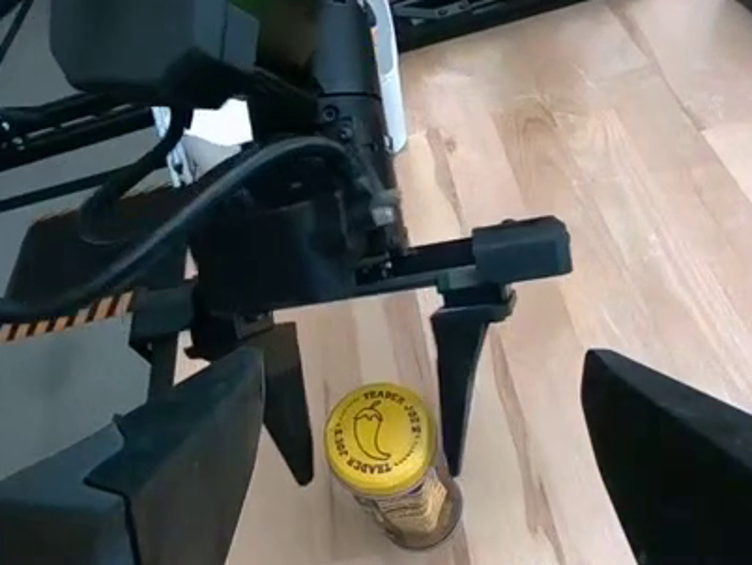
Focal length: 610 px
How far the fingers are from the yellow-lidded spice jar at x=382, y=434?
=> 6.2 in.
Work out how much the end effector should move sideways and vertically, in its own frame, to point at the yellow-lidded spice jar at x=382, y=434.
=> Left 0.1 in / down 4.0 in.
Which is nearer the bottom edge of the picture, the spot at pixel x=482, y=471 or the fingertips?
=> The spot at pixel x=482, y=471.
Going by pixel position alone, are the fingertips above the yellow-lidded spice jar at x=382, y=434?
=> Yes.
